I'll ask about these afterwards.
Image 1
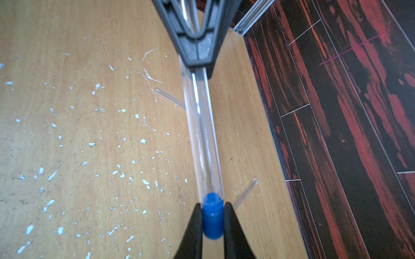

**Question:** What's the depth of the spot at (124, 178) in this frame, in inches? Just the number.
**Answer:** 10.0

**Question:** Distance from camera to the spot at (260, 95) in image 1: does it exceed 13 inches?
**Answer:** yes

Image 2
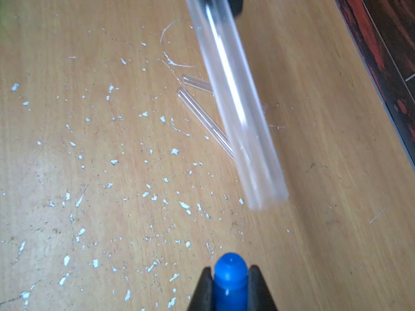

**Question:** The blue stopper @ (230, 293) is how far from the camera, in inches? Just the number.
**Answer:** 3.3

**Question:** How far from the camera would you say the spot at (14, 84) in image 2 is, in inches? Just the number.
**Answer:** 12.2

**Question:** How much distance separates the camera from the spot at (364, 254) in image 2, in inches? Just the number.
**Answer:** 13.4

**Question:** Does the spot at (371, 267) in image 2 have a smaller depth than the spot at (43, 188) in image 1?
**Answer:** no

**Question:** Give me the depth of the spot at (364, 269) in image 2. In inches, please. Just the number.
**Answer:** 13.1

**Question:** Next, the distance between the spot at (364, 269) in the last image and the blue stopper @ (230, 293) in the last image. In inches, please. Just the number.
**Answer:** 14.3

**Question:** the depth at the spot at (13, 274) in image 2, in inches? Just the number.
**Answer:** 9.8

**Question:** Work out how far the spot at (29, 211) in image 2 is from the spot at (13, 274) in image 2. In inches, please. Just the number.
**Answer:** 2.3

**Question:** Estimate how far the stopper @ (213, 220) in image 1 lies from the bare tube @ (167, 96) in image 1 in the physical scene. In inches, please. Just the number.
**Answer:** 12.3

